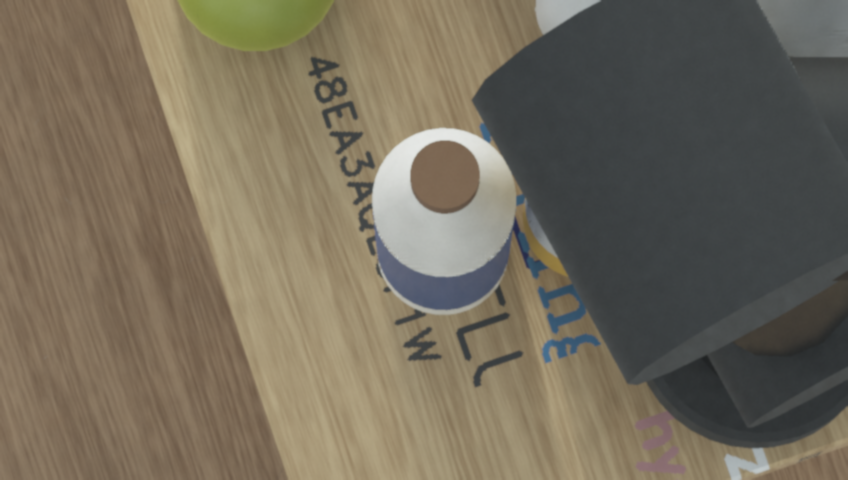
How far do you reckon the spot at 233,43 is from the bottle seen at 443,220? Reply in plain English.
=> Just about 0.6 ft.
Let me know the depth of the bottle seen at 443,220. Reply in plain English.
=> That's 4.7 ft.
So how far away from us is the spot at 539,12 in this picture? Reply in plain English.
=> I'd estimate 5.2 ft.
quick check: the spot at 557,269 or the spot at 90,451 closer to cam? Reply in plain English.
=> That would be the spot at 557,269.
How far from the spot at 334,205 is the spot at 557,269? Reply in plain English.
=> Straight line: 0.4 ft.
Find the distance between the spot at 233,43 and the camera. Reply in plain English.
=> It's about 5.2 ft away.
